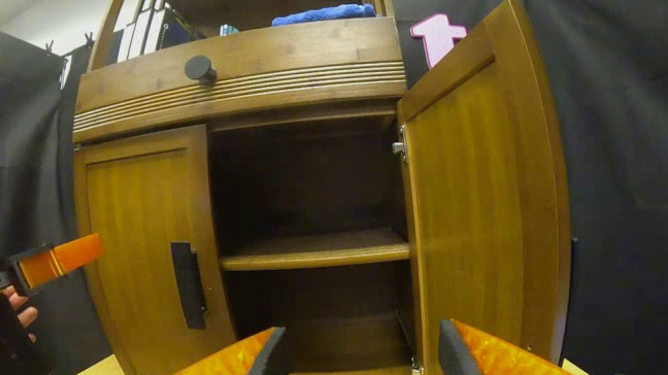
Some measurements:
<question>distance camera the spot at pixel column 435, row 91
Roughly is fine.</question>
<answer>approx. 0.31 m</answer>
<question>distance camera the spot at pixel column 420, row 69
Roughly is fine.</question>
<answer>approx. 1.03 m</answer>
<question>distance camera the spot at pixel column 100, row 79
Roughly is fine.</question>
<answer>approx. 0.47 m</answer>
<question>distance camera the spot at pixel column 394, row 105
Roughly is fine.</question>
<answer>approx. 0.46 m</answer>
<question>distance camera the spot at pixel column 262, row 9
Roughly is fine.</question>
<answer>approx. 0.86 m</answer>
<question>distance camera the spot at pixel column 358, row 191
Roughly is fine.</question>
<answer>approx. 0.90 m</answer>
